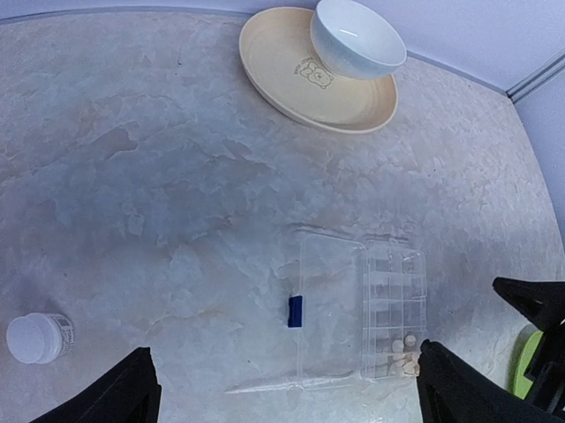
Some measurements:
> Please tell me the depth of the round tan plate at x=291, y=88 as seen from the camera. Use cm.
about 32.2 cm
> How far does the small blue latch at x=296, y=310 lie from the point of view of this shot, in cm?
about 24.3 cm
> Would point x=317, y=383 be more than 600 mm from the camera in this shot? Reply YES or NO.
NO
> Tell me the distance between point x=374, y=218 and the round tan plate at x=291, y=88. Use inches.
about 6.5 in
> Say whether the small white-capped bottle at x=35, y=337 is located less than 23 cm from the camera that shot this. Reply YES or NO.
YES
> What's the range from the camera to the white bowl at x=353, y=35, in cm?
about 34.5 cm
